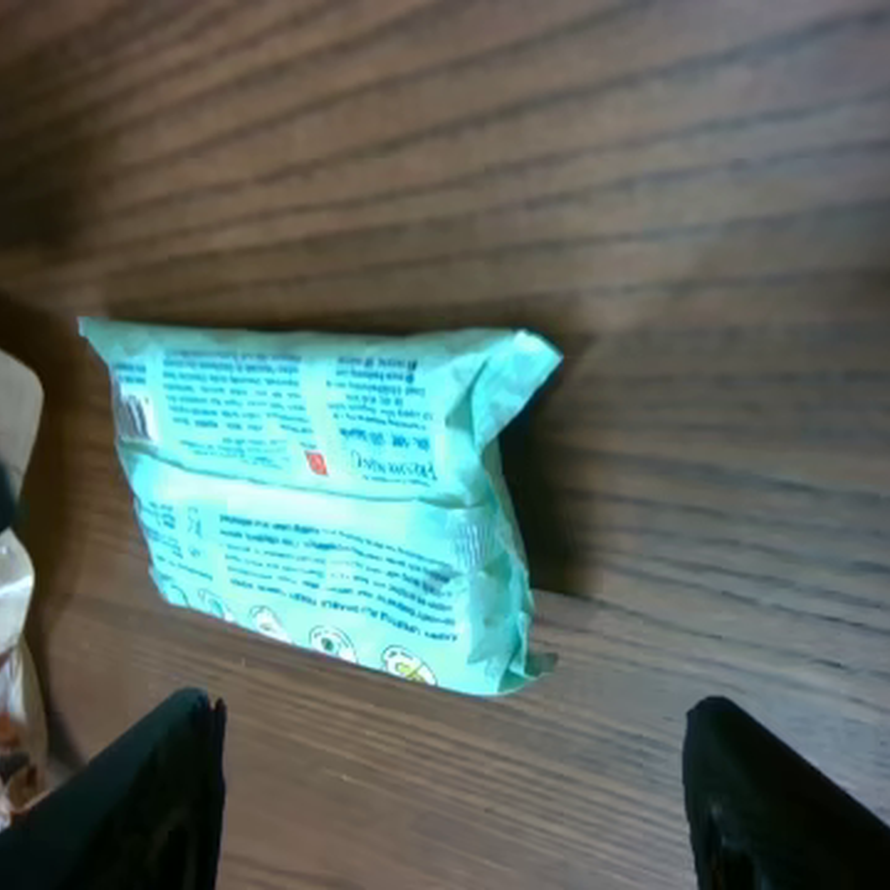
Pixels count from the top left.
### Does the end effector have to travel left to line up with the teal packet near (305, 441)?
yes

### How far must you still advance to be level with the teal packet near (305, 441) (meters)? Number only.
0.067

